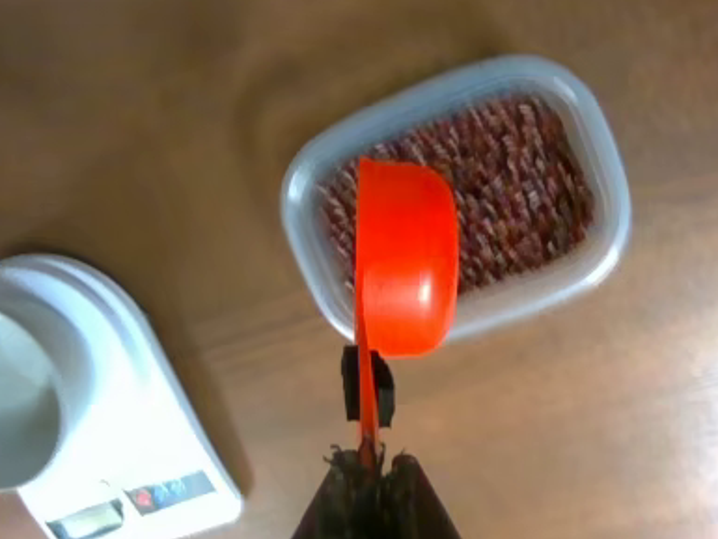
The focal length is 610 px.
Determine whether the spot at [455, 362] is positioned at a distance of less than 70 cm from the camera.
yes
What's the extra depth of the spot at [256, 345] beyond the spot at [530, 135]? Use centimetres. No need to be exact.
around 11 cm
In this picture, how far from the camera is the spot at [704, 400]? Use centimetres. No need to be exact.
around 36 cm
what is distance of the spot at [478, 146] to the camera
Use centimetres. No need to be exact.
around 31 cm
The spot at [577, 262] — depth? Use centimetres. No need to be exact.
around 31 cm
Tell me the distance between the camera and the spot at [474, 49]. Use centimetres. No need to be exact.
around 34 cm
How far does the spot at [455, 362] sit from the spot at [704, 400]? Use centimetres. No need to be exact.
around 15 cm
